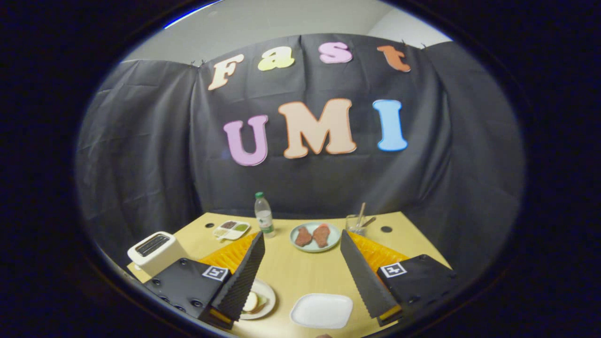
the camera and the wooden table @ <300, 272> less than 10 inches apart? No
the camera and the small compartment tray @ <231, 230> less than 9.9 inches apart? No
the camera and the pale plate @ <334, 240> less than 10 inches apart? No
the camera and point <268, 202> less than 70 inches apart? Yes
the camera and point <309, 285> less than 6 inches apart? No
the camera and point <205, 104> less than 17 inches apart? No
